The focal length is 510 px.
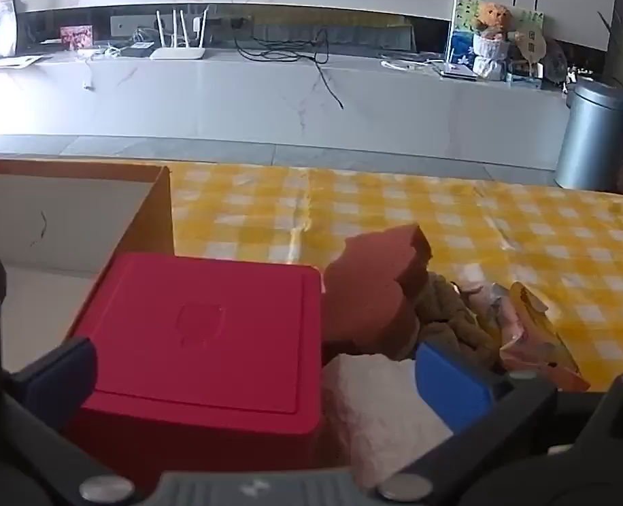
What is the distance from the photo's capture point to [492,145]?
181.6 cm

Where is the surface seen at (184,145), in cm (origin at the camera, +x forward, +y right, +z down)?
(177.7, -45.6, -38.9)

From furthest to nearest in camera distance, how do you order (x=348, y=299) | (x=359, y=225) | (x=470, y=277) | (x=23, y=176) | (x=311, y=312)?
(x=359, y=225) → (x=470, y=277) → (x=23, y=176) → (x=348, y=299) → (x=311, y=312)

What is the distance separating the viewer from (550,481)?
59 millimetres

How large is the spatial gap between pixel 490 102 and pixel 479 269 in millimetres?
1438

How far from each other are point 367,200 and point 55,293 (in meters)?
0.369

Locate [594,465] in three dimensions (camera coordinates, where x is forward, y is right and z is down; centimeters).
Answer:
(6.0, 4.1, 3.1)

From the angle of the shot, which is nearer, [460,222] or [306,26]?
[460,222]

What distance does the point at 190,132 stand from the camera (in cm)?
180.7

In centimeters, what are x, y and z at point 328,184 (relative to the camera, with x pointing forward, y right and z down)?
(63.8, 2.1, -8.6)

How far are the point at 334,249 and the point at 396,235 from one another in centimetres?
14.6

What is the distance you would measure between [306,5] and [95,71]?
847 mm

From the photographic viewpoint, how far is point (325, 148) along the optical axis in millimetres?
1823

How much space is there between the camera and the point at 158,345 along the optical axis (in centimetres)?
22.3

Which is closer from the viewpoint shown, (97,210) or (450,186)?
(97,210)

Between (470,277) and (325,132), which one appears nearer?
(470,277)

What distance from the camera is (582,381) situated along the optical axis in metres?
0.327

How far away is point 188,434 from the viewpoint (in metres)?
0.191

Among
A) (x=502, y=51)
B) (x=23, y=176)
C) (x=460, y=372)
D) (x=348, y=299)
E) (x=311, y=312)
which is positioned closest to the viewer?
(x=460, y=372)

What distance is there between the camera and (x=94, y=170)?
0.383m

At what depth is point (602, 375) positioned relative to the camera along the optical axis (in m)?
0.381

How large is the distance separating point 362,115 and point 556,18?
0.956 m

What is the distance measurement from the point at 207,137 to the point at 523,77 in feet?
4.077
